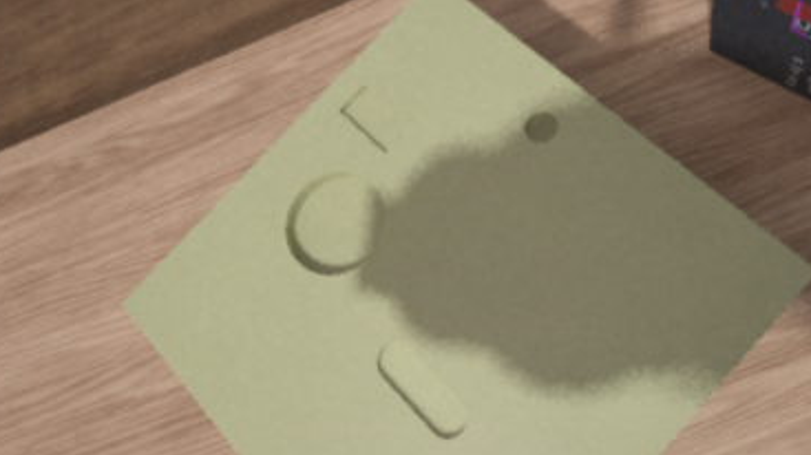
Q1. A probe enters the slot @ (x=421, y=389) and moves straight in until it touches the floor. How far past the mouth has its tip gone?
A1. Roughly 0.3 cm

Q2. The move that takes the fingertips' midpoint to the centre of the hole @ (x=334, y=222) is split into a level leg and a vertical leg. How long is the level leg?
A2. Roughly 11.9 cm

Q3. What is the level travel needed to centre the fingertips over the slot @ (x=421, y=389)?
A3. Roughly 4.8 cm

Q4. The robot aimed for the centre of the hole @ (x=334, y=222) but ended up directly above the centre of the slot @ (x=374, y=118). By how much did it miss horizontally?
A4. Roughly 4.3 cm

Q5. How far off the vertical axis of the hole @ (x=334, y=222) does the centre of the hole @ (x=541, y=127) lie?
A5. Roughly 8.6 cm

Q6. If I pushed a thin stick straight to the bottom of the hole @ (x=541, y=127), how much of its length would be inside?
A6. Roughly 0.5 cm

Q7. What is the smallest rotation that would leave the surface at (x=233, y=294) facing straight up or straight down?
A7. Roughly 0°

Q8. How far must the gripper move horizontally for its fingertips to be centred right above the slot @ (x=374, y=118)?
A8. Roughly 15.0 cm

